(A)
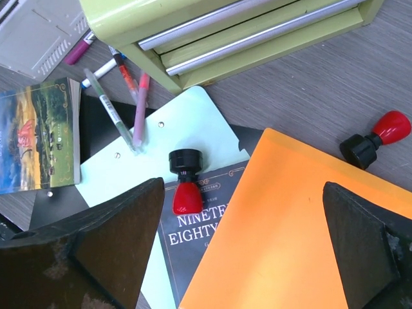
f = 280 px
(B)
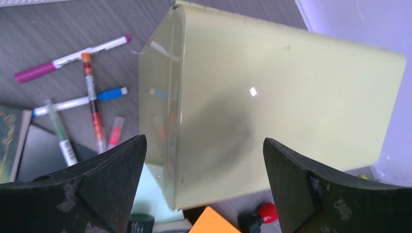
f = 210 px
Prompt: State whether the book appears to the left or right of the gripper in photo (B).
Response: left

